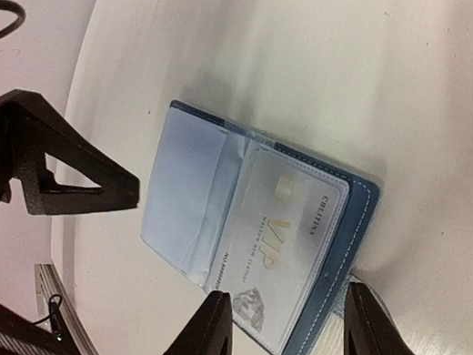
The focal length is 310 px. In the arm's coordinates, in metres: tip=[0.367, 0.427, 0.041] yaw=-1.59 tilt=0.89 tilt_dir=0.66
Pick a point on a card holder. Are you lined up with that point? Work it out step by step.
Card holder: at (256, 219)
Going straight down, the gripper lands at: (333, 281)
Error right in the image ≈ -0.042 m
Error up in the image ≈ 0.026 m
Image right, in the arm's axes = (cos(yaw), sin(yaw)) = (cos(-1.59), sin(-1.59)) = (-0.019, -1.000)
Image up, in the arm's axes = (-sin(yaw), cos(yaw)) = (1.000, -0.019)
Move = error right × image right + error up × image up = -0.042 × (-0.019, -1.000) + 0.026 × (1.000, -0.019) = (0.027, 0.042) m
New position = tip + move = (0.367, 0.427) + (0.027, 0.042) = (0.394, 0.469) m
Length of the move = √(0.027² + 0.042²) = 0.050 m
Lined up (within 0.02 m)? 0.050 ≥ 0.02, so no
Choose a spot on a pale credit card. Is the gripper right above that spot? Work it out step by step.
Pale credit card: at (286, 203)
Going straight down, the gripper lands at: (333, 281)
Error right in the image ≈ -0.023 m
Error up in the image ≈ 0.034 m
Image right, in the arm's axes = (cos(yaw), sin(yaw)) = (cos(-1.59), sin(-1.59)) = (-0.019, -1.000)
Image up, in the arm's axes = (-sin(yaw), cos(yaw)) = (1.000, -0.019)
Move = error right × image right + error up × image up = -0.023 × (-0.019, -1.000) + 0.034 × (1.000, -0.019) = (0.034, 0.022) m
New position = tip + move = (0.367, 0.427) + (0.034, 0.022) = (0.401, 0.449) m
Length of the move = √(0.034² + 0.022²) = 0.040 m
Lined up (within 0.02 m)? 0.040 ≥ 0.02, so no
